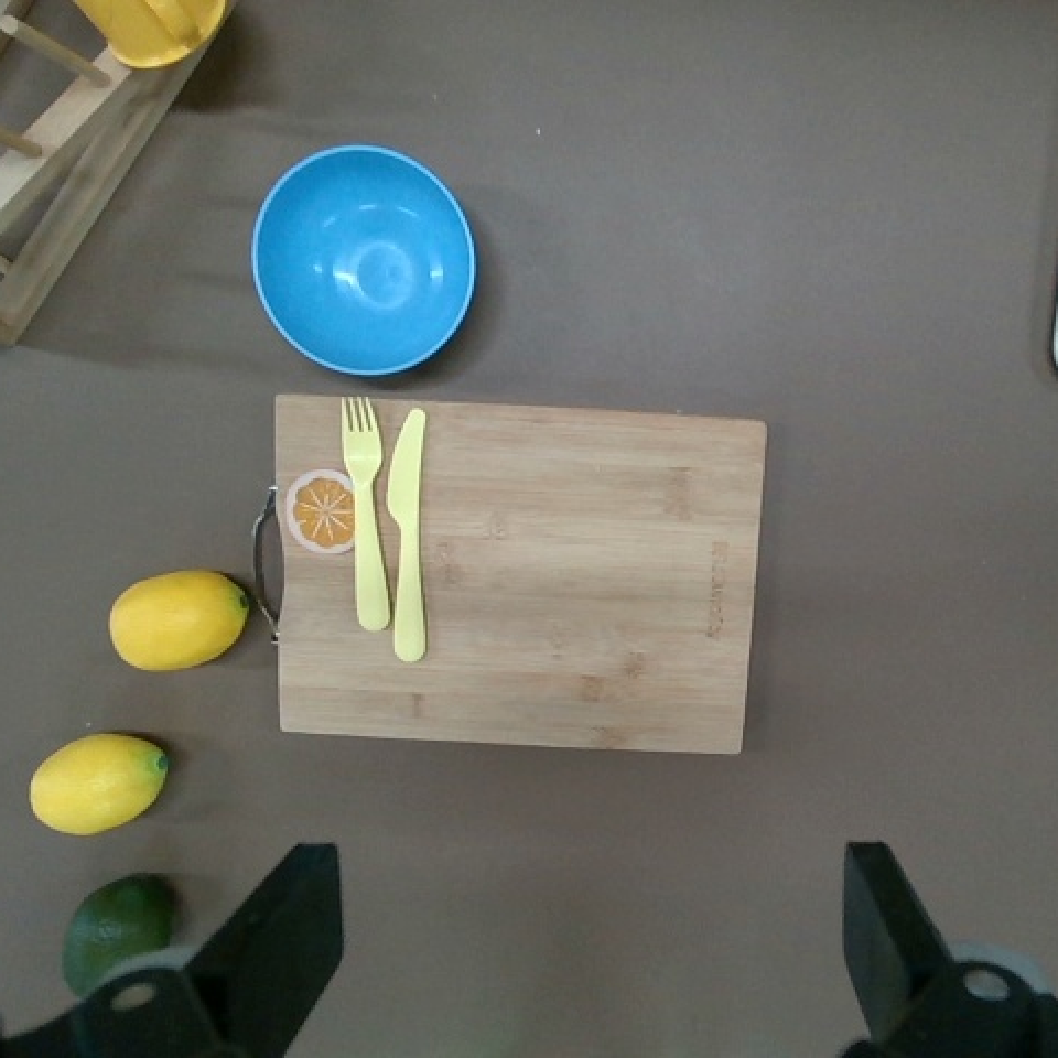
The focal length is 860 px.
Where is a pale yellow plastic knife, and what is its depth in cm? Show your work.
Location: (404, 483)
Endpoints: (406, 417), (406, 660)
Apparent size = 660 - 417 = 243 px
Actual size ≈ 16.7 cm
Distance = focal length × actual size / apparent size = 860 × 16.7 / 243 = 59.1 cm
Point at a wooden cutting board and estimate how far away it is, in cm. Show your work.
Location: (589, 538)
Endpoints: (286, 563), (754, 587)
Apparent size = √((754 - 286)² + (587 - 563)²) = 469 px
Actual size ≈ 32.3 cm
Distance = focal length × actual size / apparent size = 860 × 32.3 / 469 = 59.2 cm
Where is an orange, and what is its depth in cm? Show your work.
Location: (320, 497)
Endpoints: (319, 470), (319, 552)
Apparent size = 552 - 470 = 82 px
Actual size ≈ 5.5 cm
Distance = focal length × actual size / apparent size = 860 × 5.5 / 82 = 57.7 cm
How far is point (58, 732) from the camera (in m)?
0.612
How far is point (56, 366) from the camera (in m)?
0.572
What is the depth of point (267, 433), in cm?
58.2
